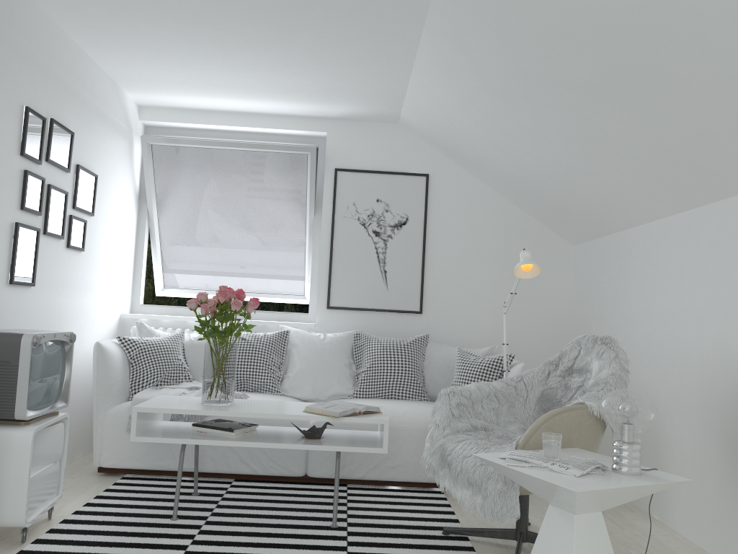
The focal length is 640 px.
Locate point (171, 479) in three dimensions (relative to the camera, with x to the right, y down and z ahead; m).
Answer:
(-1.14, 1.16, 3.67)

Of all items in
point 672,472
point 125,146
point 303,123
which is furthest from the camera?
point 303,123

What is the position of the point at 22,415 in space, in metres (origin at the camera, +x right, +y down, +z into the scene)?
(-1.38, 0.55, 2.55)

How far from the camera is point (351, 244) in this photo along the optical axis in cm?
484

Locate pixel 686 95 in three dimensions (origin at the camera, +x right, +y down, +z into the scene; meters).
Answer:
(1.22, -0.70, 2.46)

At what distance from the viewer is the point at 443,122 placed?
430 centimetres

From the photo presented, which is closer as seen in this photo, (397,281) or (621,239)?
(621,239)

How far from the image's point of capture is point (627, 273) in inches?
155

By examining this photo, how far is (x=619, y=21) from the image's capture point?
232cm

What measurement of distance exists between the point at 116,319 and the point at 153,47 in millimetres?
1954

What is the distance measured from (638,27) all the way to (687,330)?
1.62 metres

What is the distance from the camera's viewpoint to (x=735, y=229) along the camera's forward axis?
9.39 ft

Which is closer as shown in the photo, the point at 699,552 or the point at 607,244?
the point at 699,552

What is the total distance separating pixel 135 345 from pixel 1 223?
121cm

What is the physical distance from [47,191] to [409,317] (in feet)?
8.47

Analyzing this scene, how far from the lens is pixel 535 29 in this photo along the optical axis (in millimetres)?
2685

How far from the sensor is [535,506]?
3.54m

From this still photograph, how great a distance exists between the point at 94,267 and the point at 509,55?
2.88m

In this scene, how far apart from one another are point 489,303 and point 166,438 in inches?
106

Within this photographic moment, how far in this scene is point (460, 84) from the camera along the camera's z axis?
11.8 feet

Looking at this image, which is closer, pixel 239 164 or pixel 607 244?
pixel 607 244

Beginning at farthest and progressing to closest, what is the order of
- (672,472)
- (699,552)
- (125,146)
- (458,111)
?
1. (125,146)
2. (458,111)
3. (672,472)
4. (699,552)

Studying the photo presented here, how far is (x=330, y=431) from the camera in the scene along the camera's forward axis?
3.40 metres
